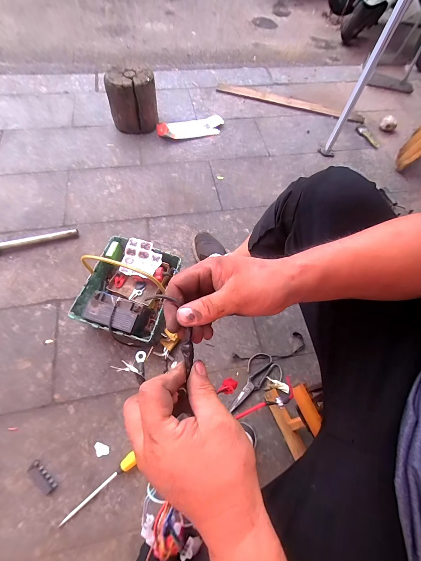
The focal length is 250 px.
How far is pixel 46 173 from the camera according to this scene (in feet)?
3.490

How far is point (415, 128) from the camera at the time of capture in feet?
4.800

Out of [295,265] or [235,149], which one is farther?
[235,149]

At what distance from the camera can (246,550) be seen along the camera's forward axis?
0.175m

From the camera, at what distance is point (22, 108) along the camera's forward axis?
4.178 ft

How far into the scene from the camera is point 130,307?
67.8 centimetres

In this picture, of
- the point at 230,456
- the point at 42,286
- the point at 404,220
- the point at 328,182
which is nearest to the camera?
the point at 230,456

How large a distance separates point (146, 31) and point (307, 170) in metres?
1.697

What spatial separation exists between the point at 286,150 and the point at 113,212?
2.966 ft

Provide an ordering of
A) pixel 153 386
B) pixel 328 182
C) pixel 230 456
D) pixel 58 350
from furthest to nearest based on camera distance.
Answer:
pixel 58 350 → pixel 328 182 → pixel 153 386 → pixel 230 456

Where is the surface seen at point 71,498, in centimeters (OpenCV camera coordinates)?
(-32.6, 51.0, 58.6)

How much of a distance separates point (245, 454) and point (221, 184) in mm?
1058

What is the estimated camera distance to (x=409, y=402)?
1.008 feet

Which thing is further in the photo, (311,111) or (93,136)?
(311,111)

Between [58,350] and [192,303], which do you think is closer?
[192,303]

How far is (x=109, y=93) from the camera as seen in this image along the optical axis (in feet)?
3.512

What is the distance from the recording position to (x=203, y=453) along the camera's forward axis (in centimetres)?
19.0

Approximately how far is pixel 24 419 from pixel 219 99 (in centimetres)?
168.3

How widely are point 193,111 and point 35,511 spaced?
1664mm

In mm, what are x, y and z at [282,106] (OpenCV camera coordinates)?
(419, -1016, 1460)

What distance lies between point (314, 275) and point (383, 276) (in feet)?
0.289

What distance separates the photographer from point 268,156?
123.4 centimetres

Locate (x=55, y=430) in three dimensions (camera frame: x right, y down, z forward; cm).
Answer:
(-39.9, 38.8, 64.6)
